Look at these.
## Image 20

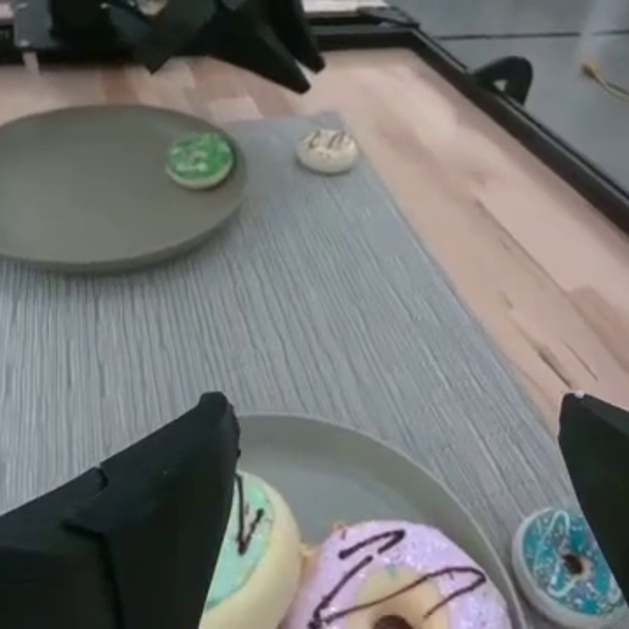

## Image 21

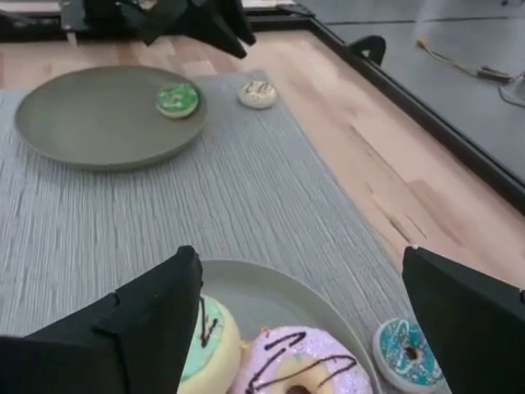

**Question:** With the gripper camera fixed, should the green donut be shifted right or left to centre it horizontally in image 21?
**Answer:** right

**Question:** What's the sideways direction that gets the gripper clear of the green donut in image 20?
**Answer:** right

